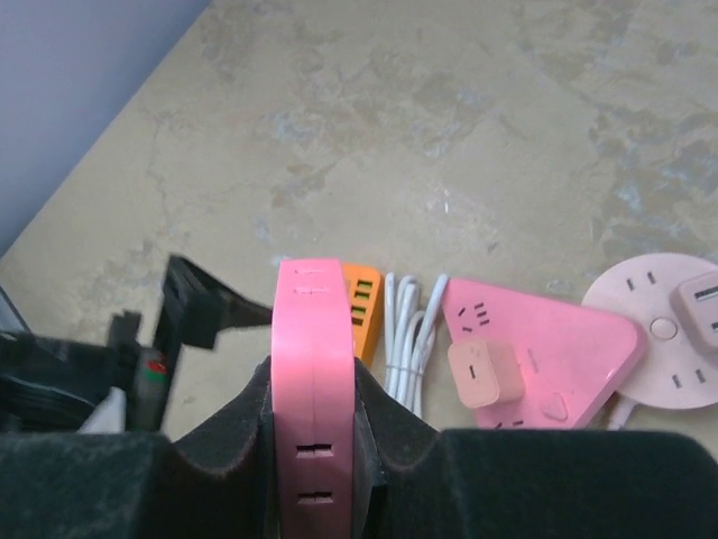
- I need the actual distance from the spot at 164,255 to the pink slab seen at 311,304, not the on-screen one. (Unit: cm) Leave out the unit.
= 44.7
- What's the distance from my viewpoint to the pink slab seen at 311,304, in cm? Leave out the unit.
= 10.5
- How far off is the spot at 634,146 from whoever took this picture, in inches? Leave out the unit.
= 15.8
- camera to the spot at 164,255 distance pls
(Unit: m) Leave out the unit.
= 0.505
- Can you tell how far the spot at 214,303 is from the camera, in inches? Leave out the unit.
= 7.4
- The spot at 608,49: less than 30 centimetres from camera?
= No
